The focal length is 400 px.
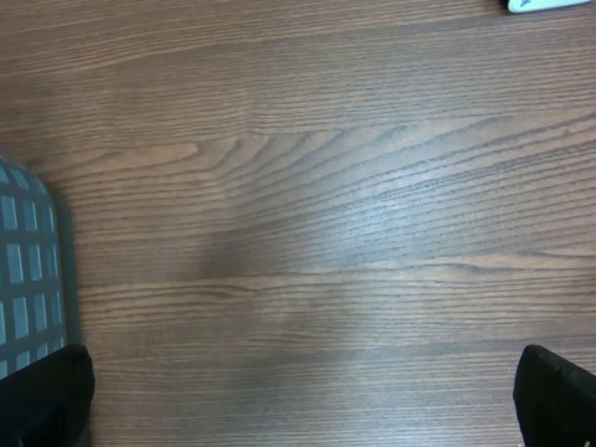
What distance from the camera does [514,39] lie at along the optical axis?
35.5 cm

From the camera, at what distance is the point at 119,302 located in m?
0.36

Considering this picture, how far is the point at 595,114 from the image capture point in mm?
347

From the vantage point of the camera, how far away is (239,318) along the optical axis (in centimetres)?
35.5

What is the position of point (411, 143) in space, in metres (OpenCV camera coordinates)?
(0.100, -0.070, 0.355)

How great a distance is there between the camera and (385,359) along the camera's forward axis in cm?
34.6

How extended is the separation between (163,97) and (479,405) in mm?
390

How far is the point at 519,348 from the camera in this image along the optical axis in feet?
1.12

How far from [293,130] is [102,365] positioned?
27.2 cm

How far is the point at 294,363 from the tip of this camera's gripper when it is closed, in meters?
0.27

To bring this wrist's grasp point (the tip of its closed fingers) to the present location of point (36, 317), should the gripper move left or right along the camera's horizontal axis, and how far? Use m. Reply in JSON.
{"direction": "left", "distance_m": 0.185}

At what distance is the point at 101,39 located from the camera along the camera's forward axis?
37.7 cm

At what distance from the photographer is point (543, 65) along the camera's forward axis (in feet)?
1.16

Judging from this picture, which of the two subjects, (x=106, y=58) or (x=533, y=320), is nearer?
(x=533, y=320)

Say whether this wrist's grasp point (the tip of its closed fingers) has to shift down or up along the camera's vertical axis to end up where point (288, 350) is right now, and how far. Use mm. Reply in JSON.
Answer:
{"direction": "down", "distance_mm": 77}

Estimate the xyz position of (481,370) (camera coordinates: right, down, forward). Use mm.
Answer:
(156, 126, 341)

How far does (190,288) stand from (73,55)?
0.25m

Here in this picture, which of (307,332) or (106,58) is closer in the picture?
(307,332)

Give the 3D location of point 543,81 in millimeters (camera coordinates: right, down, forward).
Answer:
(215, -125, 352)

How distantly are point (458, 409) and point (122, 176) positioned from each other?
0.36 meters

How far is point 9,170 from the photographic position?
0.29 meters

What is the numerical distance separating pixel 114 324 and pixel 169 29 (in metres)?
0.28

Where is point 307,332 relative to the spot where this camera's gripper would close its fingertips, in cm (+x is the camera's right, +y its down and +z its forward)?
(0.9, 6.1, 25.6)

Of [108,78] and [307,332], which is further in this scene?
[108,78]

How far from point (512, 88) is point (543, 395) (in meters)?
0.34
